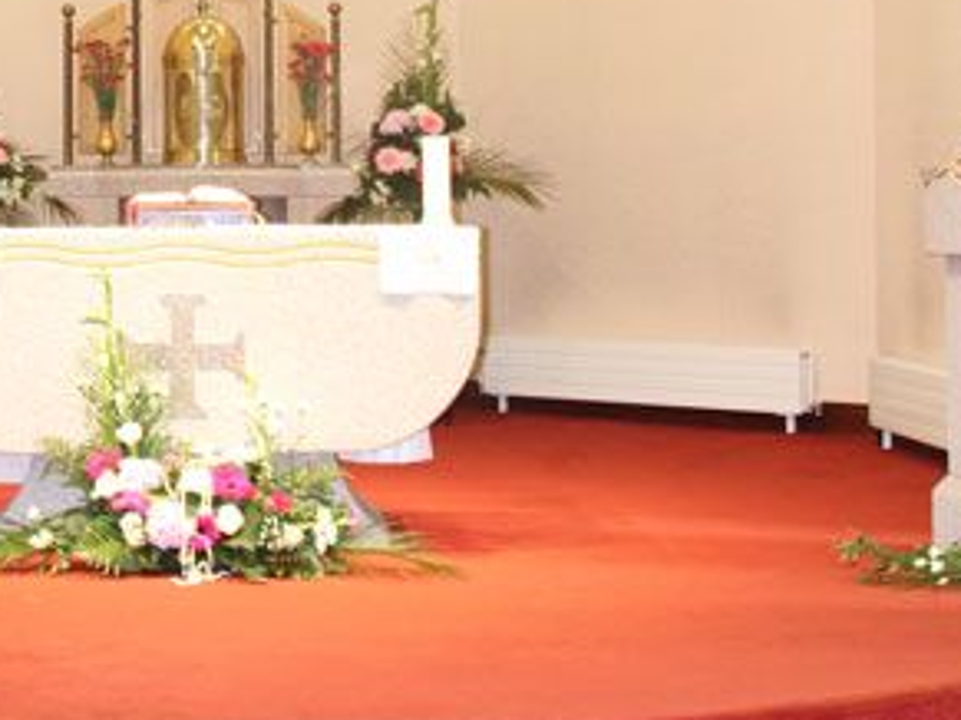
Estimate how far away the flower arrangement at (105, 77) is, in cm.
1027.3
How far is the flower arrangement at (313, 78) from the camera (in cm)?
1016.4
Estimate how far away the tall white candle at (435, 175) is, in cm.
611.7
